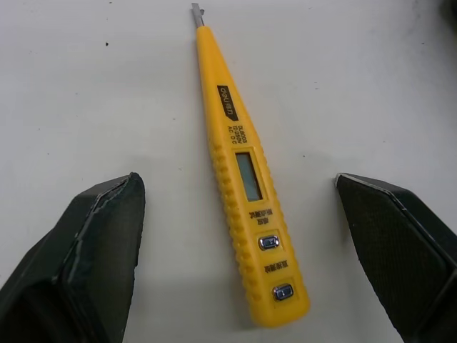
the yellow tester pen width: 1.7 cm
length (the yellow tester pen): 10.4 cm
